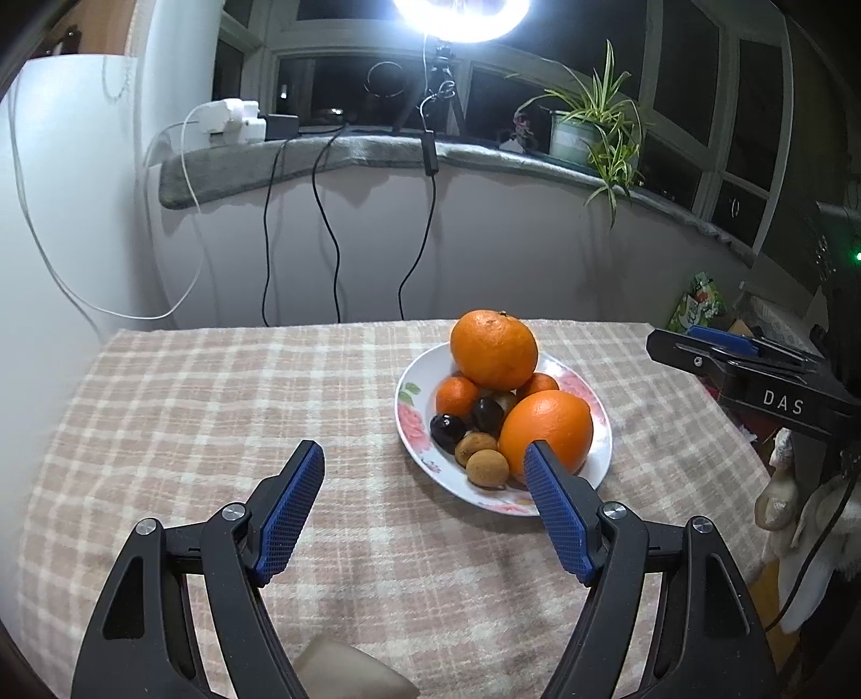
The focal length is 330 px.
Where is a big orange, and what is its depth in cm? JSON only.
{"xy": [494, 348], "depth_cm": 23.7}
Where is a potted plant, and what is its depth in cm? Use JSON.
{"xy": [587, 129], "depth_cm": 44.6}
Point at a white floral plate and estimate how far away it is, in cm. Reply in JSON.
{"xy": [600, 447], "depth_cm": 23.0}
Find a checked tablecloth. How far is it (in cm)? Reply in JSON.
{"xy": [216, 420], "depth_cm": 23.8}
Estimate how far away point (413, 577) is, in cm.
16.9
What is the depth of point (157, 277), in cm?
41.9
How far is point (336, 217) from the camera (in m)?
0.45
